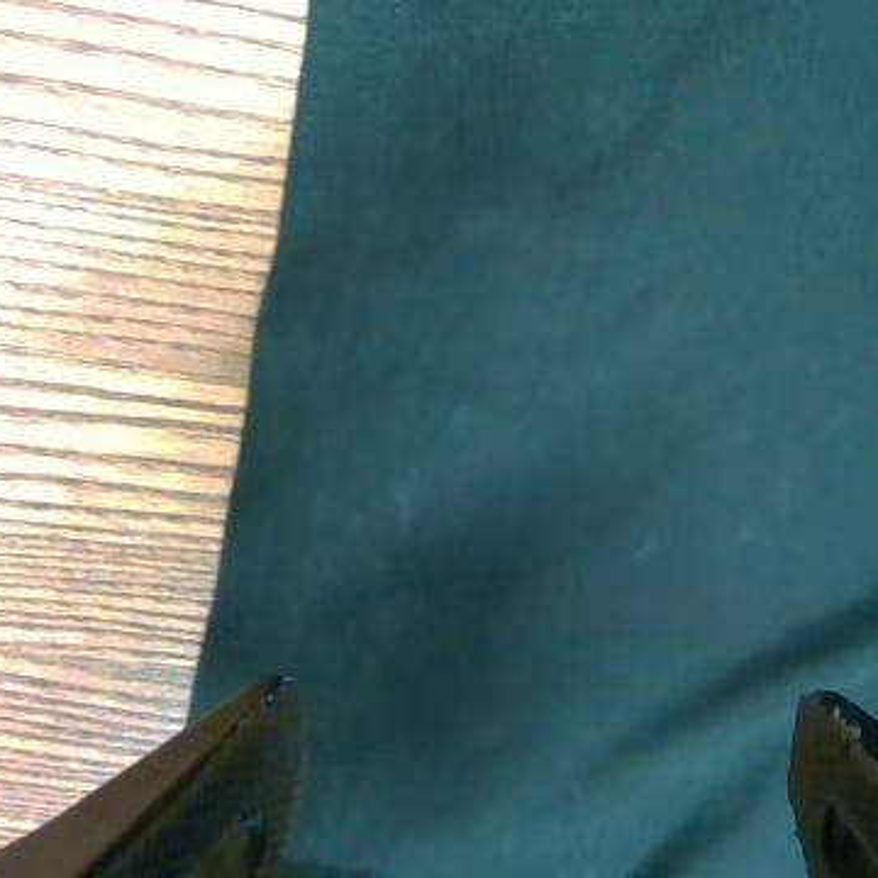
Input: how far in front of the tool tip is the garment at 791,389, along the approach
Answer in a sentence.
Output: It's 10.6 centimeters.
Input: Should the end effector go left or right so it's aligned with the garment at 791,389? Answer in a sentence.
Output: I'm going with right.
